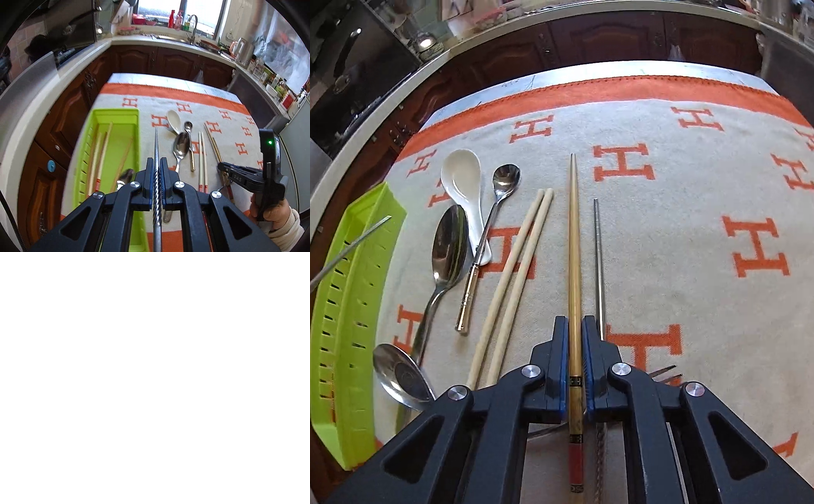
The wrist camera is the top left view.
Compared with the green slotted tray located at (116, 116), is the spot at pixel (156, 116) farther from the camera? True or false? True.
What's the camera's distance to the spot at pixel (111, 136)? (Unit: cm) 27.5 centimetres.
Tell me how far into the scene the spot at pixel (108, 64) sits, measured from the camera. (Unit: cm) 73.3 centimetres.
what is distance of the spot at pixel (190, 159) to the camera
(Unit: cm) 26.8 centimetres.
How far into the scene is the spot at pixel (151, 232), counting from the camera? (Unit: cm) 16.1 centimetres.
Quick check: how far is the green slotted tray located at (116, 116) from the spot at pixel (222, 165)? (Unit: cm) 28.5 centimetres.
